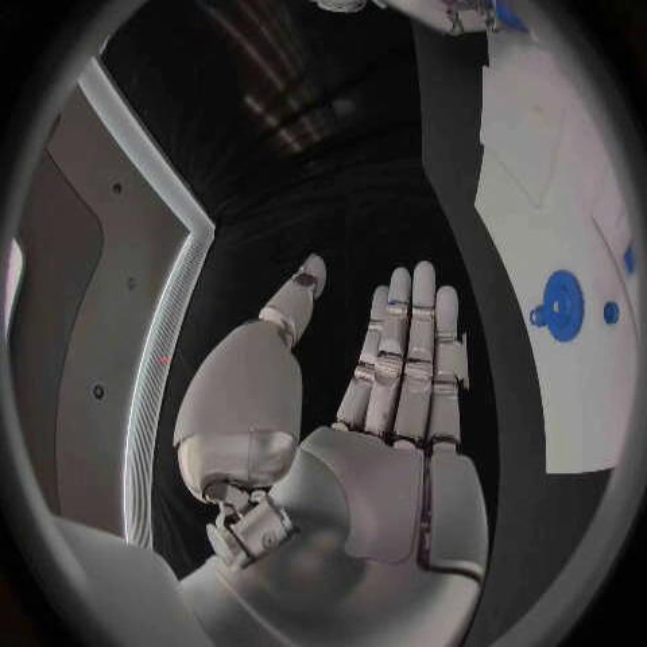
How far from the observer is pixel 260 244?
1.074 metres

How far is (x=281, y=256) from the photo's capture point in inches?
38.06

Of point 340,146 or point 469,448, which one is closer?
point 469,448

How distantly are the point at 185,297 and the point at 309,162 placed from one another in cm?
122.8

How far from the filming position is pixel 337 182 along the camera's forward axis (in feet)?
3.320

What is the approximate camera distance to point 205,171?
1021mm

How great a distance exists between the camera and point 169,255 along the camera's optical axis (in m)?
1.086

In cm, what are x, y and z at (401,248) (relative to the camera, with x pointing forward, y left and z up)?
(73.2, -32.3, 26.2)

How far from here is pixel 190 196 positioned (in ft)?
3.727

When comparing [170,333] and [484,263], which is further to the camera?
[170,333]

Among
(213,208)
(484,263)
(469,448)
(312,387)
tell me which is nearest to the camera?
(484,263)

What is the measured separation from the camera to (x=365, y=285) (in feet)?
2.416

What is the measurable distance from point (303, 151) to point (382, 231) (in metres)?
0.689

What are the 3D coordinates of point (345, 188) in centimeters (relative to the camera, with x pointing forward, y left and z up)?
(97.2, -11.5, 64.6)

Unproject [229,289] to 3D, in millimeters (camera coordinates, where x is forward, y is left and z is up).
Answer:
(1053, 605, 177)

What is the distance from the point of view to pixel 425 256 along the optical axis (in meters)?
0.681

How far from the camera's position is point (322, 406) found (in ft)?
2.096

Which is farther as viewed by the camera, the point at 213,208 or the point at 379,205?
the point at 213,208

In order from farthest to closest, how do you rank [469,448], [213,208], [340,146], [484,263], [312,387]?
1. [213,208]
2. [340,146]
3. [312,387]
4. [469,448]
5. [484,263]

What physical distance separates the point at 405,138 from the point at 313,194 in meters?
0.637

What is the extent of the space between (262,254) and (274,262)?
0.437 ft

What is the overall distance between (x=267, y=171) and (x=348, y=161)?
0.558 metres

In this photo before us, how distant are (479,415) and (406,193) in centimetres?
86.8
